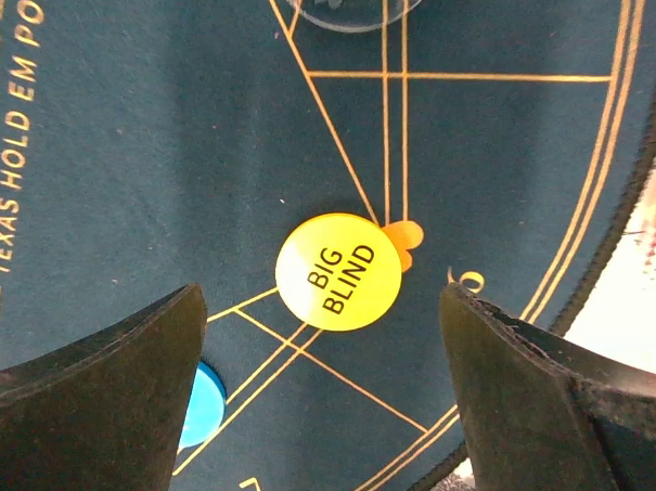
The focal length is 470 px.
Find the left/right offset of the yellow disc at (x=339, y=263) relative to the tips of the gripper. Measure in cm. right: 0.7
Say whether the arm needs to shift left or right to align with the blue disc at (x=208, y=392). left
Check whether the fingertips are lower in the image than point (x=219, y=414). no
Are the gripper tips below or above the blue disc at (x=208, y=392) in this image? above
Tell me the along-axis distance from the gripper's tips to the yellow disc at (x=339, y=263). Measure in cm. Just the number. 3.0
